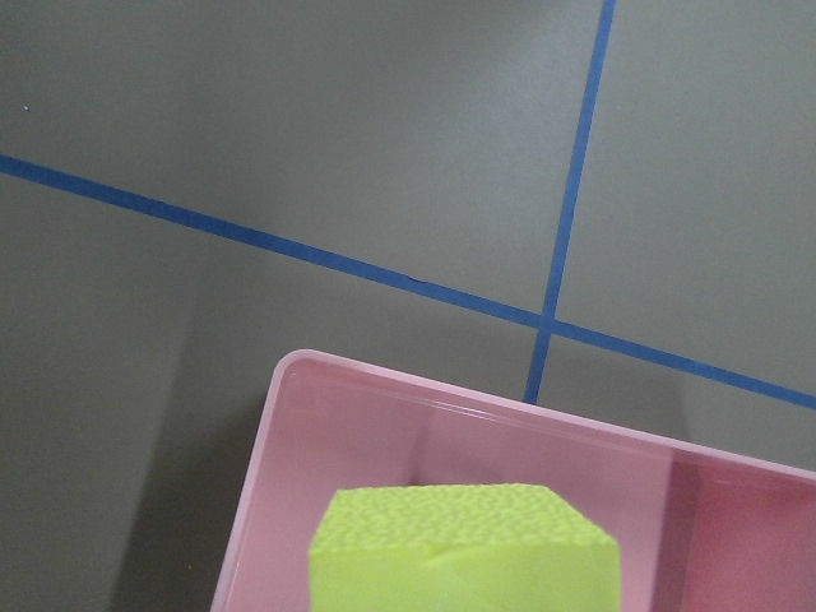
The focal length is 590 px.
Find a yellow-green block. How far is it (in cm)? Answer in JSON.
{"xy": [440, 547], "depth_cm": 11.1}
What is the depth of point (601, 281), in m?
0.42
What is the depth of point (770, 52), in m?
0.48
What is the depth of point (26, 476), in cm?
32.8
